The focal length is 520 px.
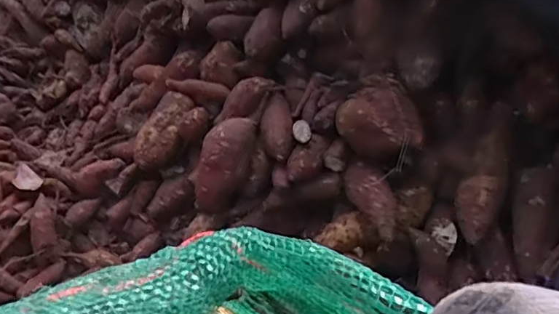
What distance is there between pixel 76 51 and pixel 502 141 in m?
0.890

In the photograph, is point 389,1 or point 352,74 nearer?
point 389,1

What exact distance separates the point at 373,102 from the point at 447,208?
6.61 inches

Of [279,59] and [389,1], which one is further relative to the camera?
[279,59]

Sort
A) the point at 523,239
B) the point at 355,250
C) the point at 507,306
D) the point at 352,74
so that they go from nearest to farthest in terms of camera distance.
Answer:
the point at 507,306 < the point at 523,239 < the point at 355,250 < the point at 352,74

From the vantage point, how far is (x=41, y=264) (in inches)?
29.82

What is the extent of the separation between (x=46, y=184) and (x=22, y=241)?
0.093m

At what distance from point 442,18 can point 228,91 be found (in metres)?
0.329

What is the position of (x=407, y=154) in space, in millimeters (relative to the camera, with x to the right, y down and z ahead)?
(169, -3, 689)

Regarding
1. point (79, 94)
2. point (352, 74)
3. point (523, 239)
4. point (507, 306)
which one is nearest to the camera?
point (507, 306)

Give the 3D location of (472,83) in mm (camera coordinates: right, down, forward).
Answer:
(260, -99, 706)

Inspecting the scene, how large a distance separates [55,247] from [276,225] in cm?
32.8

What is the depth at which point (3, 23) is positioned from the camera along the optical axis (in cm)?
124.0

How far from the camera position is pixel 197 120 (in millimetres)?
758

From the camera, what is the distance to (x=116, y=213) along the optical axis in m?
0.796

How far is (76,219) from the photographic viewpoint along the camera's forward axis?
2.600 ft

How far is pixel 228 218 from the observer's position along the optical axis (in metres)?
0.736

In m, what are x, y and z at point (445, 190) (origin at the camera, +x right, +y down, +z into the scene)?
(0.220, 0.044, 0.693)

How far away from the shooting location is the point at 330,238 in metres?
0.700

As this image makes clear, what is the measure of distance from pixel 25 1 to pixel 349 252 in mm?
1032

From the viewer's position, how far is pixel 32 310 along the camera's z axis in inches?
10.01

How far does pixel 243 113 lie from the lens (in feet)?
2.523
